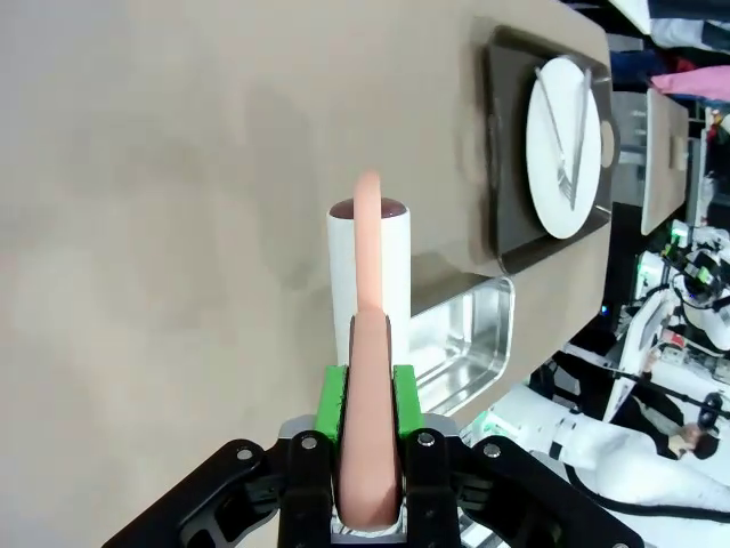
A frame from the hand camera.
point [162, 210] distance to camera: 0.241m
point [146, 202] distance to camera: 0.234m
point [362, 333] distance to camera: 0.171m
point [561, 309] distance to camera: 0.657m
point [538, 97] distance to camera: 0.438m
